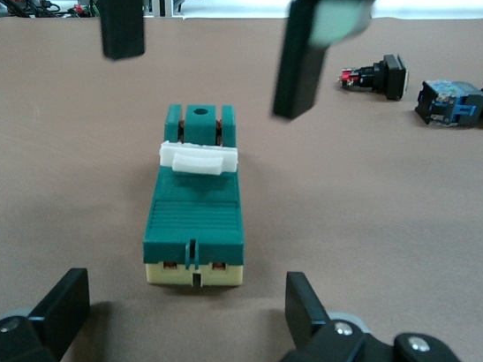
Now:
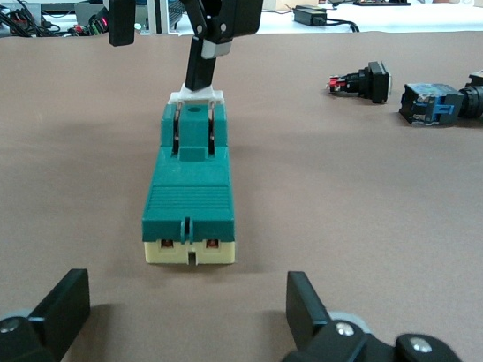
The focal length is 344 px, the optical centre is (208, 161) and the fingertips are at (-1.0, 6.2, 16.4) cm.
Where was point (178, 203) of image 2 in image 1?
[183, 221]
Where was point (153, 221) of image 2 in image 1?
[155, 242]
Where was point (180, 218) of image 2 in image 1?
[185, 240]
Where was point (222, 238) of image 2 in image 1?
[230, 262]
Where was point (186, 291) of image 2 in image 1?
[189, 316]
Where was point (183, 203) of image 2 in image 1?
[188, 222]
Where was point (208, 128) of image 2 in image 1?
[216, 133]
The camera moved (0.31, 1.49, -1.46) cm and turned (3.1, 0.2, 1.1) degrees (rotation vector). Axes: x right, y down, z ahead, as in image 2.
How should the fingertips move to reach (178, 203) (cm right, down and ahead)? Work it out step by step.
Match in image 1: (183, 221)
Lens distortion: small
With the camera's turn undone = (183, 221) rotated by (-3.1, -0.2, -1.1) degrees = (183, 241)
Parallax in y = 241 - 203 = 38 px
Pixels from centre = 241 - 161 = 80 px
Depth = (focal length × move down - pixels from centre × move ahead) / parallax = (344 × 1.49 - 80 × (-1.46)) / 38 = (512.56 - (-116.8)) / 38 = 629.36 / 38 = 16.6 cm
Right of the camera = (x - centre x) × depth / focal length = (178 - 208) × 16.6 / 344 = -1.4 cm
Down from the camera = (y - centre y) × depth / focal length = (203 - 161) × 16.6 / 344 = 2.0 cm
Offset = (right, down, depth) - fingertips = (-1.4, 2.0, 16.6) - (-1.0, 6.2, 16.4) = (-0.4, -4.2, 0.2) cm
Is that point where the fingertips would close? no
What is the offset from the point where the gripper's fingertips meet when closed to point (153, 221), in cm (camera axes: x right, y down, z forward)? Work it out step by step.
Match in image 1: (155, 242)
Lens distortion: small
With the camera's turn undone = (155, 242) rotated by (-3.1, -0.2, -1.1) degrees = (155, 263)
Parallax in y = 263 - 221 = 42 px
Pixels from centre = 263 - 161 = 102 px
Depth = (focal length × move down - pixels from centre × move ahead) / parallax = (344 × 1.49 - 102 × (-1.46)) / 42 = (512.56 - (-148.92)) / 42 = 661.48 / 42 = 15.7 cm
Right of the camera = (x - centre x) × depth / focal length = (153 - 208) × 15.7 / 344 = -2.5 cm
Down from the camera = (y - centre y) × depth / focal length = (221 - 161) × 15.7 / 344 = 2.7 cm
Offset = (right, down, depth) - fingertips = (-2.5, 2.7, 15.7) - (-1.0, 6.2, 16.4) = (-1.5, -3.5, -0.7) cm
Is that point where the fingertips would close? no
